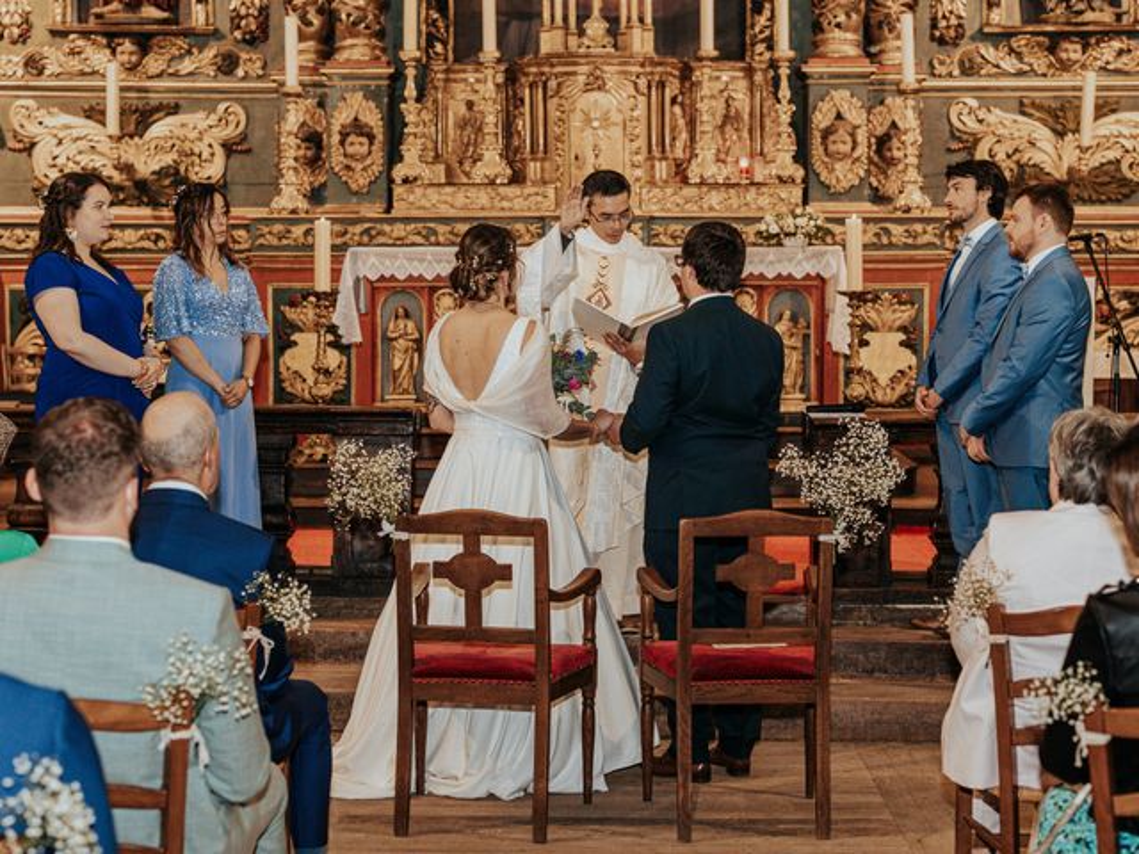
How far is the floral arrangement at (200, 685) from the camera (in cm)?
324.4
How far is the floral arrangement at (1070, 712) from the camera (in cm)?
345.3
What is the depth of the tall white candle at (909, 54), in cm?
1008.6
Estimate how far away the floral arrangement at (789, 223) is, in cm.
978.1
